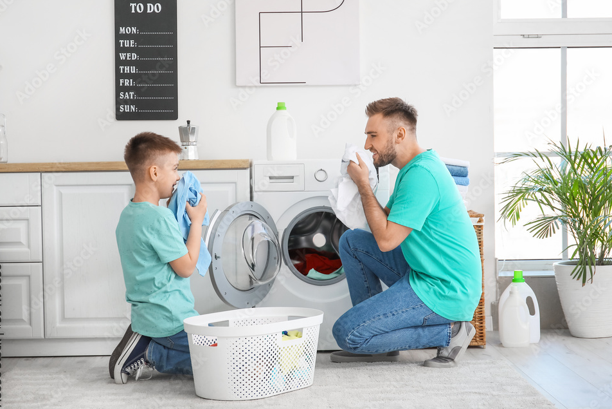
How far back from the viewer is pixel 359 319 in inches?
77.1

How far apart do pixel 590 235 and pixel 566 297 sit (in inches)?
12.8

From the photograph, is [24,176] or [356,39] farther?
[356,39]

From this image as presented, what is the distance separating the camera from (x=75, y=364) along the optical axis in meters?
2.23

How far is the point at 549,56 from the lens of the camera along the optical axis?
2.98m

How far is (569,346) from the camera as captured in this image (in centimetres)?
240

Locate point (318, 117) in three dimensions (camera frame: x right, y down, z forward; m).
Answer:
(0.07, -0.46, 2.85)

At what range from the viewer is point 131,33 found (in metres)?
2.81

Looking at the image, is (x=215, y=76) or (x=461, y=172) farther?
(x=215, y=76)

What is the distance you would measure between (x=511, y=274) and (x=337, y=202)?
1.33 m

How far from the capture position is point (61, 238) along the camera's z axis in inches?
92.0

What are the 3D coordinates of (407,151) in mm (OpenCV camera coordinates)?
(377, -195, 2006)

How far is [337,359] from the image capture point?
2181 millimetres

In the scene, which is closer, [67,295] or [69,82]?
[67,295]

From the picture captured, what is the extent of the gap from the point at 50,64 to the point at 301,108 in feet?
4.38

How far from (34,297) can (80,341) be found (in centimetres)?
27

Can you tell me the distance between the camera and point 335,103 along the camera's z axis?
285cm

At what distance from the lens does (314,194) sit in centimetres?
232

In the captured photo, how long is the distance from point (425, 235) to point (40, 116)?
2.11m

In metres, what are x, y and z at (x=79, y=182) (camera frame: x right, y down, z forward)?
(-0.97, -0.09, 2.32)

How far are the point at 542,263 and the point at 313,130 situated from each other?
4.75ft
